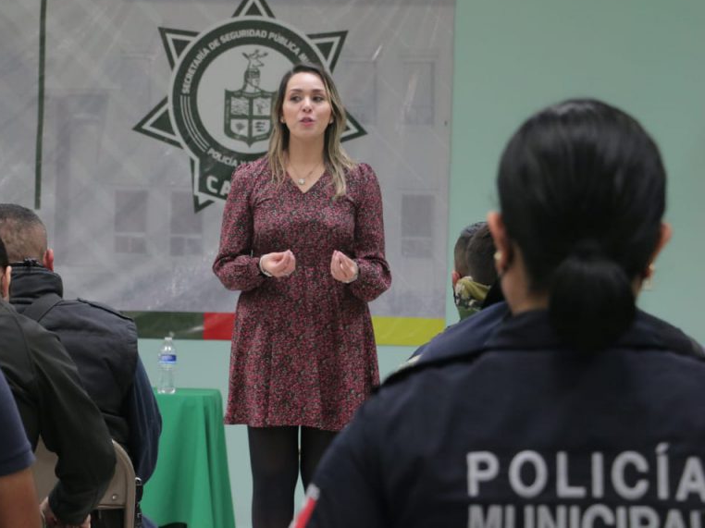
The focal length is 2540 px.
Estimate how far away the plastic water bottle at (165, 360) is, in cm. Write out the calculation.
Endpoints: (170, 333), (167, 394)
Physical size ≈ 17.7 cm
Apparent size = √((170 - 167)² + (394 - 333)²) = 61 px
Depth = focal length · physical size / apparent size = 2540 · 17.7 / 61 = 737.0 cm
